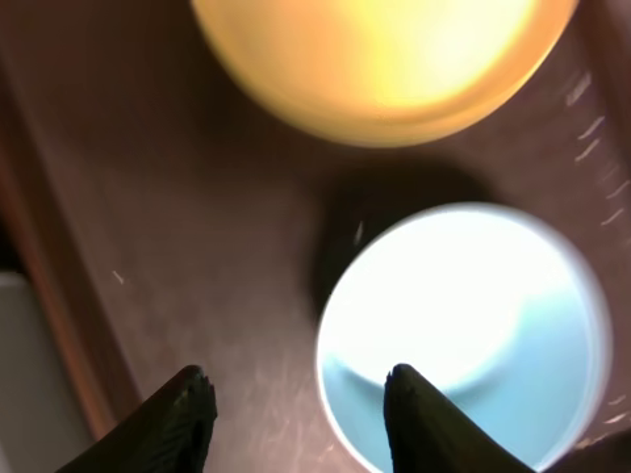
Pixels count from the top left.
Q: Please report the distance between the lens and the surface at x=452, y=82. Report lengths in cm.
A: 21.1
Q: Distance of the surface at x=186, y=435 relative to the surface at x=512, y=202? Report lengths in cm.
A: 19.5
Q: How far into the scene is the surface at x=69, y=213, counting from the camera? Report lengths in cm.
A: 20.0
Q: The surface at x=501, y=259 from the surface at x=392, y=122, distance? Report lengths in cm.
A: 8.8
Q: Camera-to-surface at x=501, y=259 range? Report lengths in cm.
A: 22.0
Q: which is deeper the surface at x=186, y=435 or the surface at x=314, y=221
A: surface at x=314, y=221
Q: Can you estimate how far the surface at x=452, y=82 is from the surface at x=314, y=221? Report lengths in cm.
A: 9.5
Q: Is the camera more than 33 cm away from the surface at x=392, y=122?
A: no
